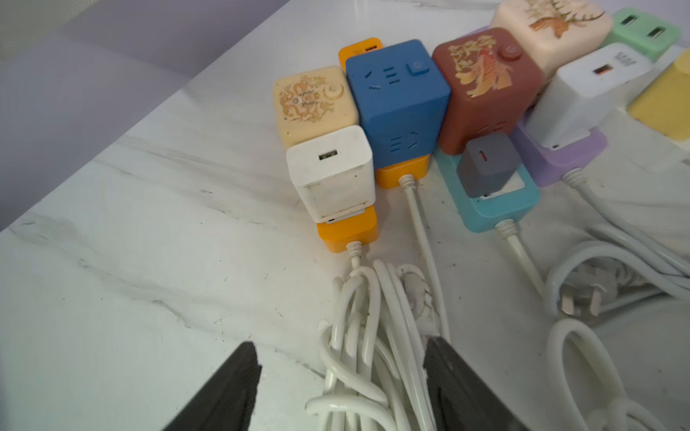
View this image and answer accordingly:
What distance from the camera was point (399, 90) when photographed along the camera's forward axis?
0.569ft

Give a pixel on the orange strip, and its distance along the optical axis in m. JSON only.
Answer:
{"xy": [348, 230], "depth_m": 0.208}

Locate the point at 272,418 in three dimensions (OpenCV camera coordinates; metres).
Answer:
(-0.052, 0.137, 0.195)

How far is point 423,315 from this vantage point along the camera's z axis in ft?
0.581

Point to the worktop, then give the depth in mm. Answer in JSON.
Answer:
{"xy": [151, 258], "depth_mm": 257}

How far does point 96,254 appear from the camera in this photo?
0.880 feet

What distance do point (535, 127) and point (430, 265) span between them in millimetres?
129

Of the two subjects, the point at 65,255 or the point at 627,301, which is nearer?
the point at 627,301

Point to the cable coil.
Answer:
[359,360]

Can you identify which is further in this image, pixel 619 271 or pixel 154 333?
pixel 154 333

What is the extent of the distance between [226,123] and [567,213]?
1.155 ft

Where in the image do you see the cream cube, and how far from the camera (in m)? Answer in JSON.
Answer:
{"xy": [314, 105], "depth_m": 0.180}

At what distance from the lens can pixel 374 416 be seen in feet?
0.487

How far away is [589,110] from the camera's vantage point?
0.583ft

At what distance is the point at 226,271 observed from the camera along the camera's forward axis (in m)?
0.241

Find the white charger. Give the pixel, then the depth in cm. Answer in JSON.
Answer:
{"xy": [331, 173], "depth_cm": 15.9}

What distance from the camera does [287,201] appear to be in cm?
25.9

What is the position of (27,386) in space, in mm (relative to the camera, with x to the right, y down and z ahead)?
(-275, 138, 229)

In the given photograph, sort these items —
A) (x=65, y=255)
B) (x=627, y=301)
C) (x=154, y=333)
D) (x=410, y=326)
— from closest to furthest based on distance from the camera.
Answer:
(x=410, y=326)
(x=627, y=301)
(x=154, y=333)
(x=65, y=255)

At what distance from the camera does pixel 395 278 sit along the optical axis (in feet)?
0.581

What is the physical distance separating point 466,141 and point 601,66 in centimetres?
8.7

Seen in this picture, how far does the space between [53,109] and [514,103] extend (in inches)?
18.57
